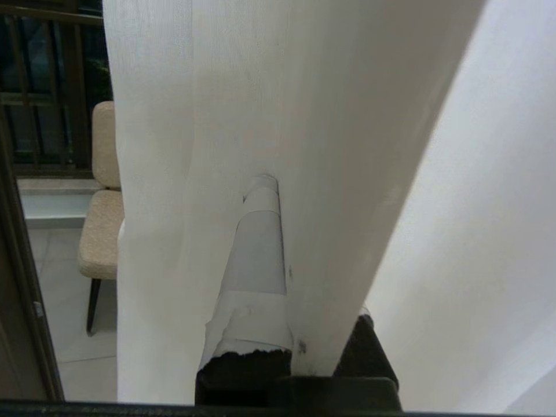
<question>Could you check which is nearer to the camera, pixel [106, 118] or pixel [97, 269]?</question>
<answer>Pixel [97, 269].</answer>
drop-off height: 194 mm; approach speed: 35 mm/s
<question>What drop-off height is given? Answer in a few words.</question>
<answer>194 mm</answer>
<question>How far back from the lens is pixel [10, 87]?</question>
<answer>1.68 m.</answer>
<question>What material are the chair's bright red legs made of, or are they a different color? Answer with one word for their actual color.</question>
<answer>Black</answer>
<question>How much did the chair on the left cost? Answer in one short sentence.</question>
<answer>The photo can't show what the chair cost.</answer>
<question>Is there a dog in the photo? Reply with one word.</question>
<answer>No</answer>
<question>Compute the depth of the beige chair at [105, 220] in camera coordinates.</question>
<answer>1.57 m.</answer>
